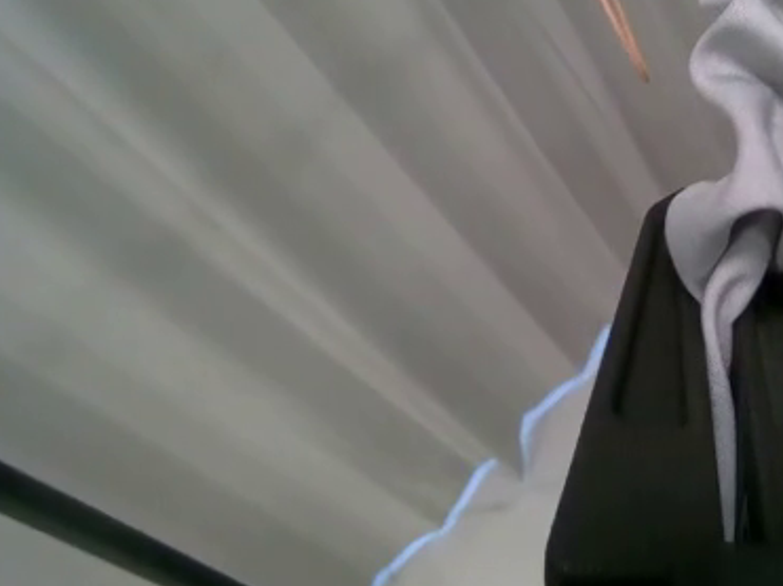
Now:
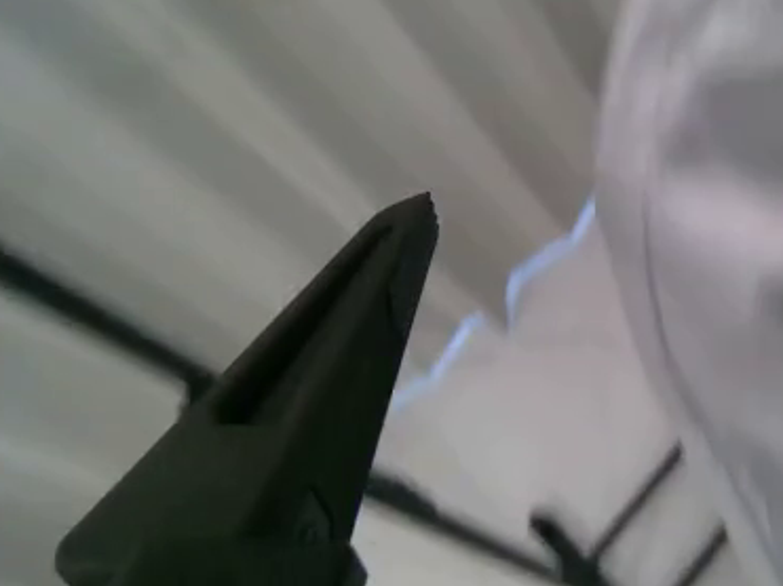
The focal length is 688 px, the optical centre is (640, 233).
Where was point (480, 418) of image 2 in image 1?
[494, 576]
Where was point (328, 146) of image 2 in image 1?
[342, 302]
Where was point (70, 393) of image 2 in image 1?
[64, 579]
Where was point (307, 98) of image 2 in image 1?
[322, 257]
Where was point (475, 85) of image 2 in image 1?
[486, 233]
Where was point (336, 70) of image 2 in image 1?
[352, 229]
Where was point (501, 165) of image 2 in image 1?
[512, 308]
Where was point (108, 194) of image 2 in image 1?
[122, 366]
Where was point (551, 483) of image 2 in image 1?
out of view
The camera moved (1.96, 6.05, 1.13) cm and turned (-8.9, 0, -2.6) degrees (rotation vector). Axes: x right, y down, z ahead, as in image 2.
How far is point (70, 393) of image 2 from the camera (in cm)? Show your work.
Same point in image 1: (64, 579)
Lens distortion: too large to triangulate
Estimated depth ≈ 101.9 cm
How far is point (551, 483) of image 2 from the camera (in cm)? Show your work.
Same point in image 1: out of view, so can't triangulate
Estimated depth ≈ 118.1 cm
